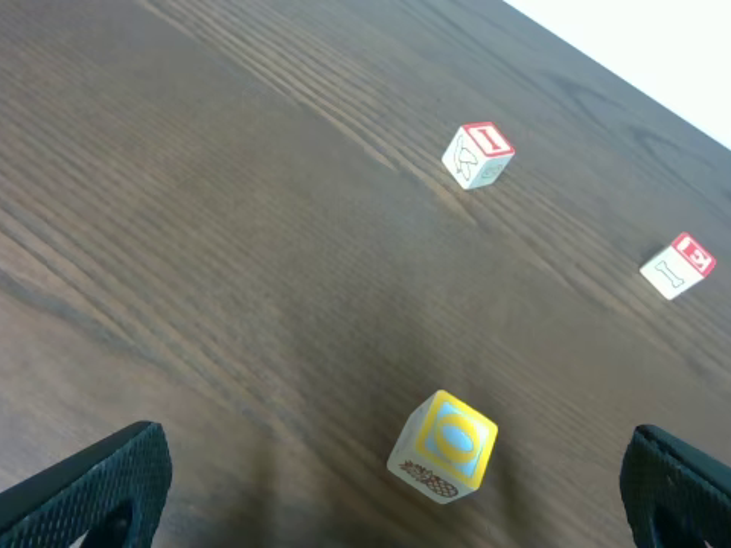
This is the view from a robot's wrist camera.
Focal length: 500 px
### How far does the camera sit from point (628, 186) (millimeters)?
402 mm

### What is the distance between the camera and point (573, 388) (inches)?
10.3 in

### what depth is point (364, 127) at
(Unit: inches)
13.0 in

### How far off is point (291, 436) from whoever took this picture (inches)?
8.0 in

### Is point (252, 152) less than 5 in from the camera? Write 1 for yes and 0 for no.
0

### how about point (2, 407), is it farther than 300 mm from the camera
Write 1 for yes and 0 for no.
0

